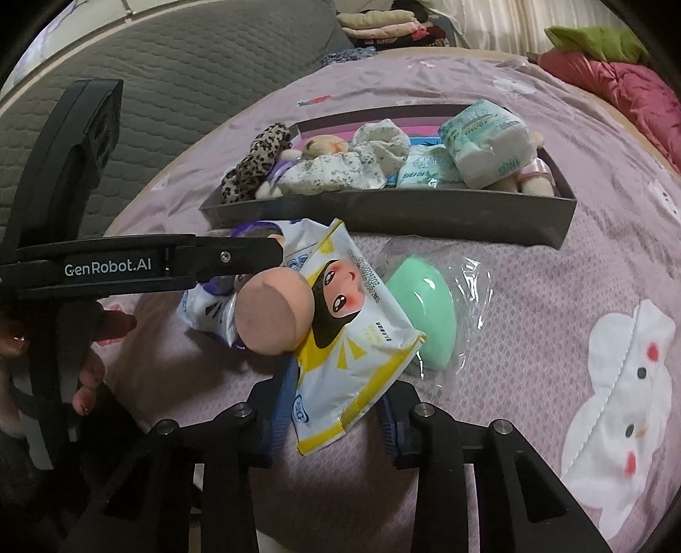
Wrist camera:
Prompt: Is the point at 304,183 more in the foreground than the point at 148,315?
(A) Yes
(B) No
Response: A

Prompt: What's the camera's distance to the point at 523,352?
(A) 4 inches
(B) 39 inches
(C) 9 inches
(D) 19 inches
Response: A

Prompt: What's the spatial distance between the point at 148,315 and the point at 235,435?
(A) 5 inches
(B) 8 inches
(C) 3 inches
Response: B

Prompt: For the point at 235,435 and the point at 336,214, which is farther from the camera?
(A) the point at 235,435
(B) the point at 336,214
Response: B

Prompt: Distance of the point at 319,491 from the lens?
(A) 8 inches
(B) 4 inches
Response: B

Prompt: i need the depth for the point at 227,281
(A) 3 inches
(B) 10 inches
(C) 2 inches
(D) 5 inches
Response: D

